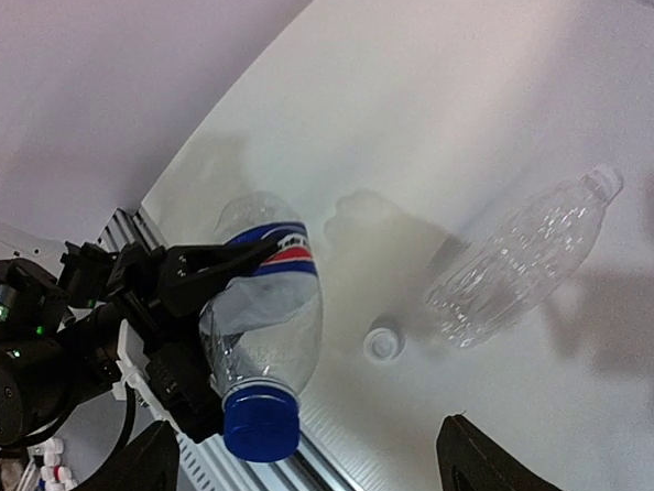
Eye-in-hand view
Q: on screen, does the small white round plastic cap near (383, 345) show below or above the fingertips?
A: Above.
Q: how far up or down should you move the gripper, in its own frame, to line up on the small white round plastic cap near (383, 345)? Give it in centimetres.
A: Down 13.6 cm.
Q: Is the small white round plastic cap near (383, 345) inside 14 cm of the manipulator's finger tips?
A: No.
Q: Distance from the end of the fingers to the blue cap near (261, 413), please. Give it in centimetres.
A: 4.0 cm.
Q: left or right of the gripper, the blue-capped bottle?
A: Left.
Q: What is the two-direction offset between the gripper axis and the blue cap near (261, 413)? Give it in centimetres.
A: Left 1.6 cm, then down 2.2 cm.
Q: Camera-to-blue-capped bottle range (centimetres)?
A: 17.9 cm.
